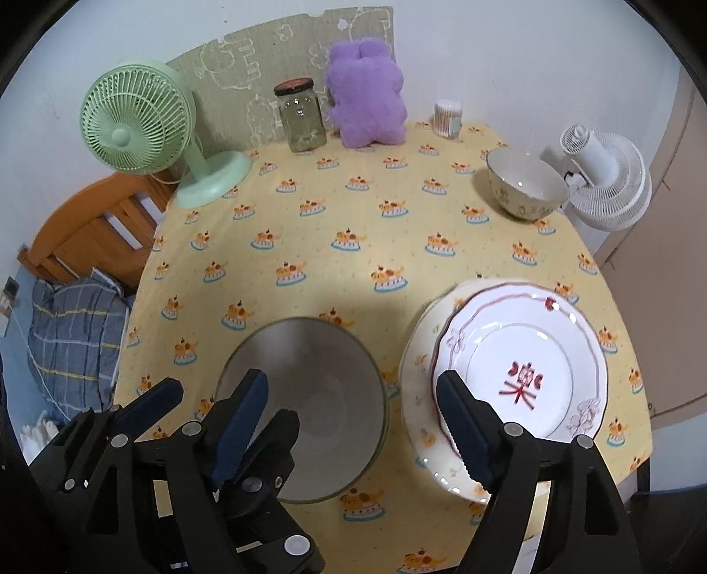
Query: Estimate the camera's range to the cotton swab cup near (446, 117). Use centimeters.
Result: 41.4 centimeters
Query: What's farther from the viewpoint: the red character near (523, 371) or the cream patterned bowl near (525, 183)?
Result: the cream patterned bowl
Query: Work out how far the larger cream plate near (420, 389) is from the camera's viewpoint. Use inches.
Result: 8.0 inches
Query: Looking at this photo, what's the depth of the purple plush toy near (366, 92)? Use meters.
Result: 0.362 meters
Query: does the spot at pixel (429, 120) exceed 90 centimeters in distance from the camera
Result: no
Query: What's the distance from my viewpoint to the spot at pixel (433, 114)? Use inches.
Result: 19.1 inches
